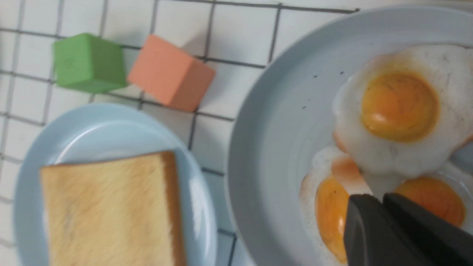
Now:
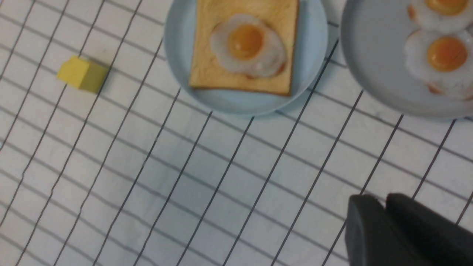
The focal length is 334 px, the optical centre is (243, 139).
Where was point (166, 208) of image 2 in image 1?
out of view
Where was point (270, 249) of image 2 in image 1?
out of view
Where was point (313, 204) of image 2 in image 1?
out of view
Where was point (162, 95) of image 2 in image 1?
out of view
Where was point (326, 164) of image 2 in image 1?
out of view
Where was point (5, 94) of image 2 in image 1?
out of view
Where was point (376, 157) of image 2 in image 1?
out of view
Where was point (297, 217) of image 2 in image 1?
out of view
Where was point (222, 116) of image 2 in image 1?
out of view
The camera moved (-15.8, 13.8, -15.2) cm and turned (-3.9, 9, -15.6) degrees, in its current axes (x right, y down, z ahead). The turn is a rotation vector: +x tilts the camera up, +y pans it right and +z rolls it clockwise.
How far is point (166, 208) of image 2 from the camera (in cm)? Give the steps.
In image 1: out of view, so can't triangulate
Depth by eye ≈ 40.7 cm
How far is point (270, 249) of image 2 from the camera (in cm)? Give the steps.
In image 1: out of view, so can't triangulate
Depth by eye ≈ 38.2 cm
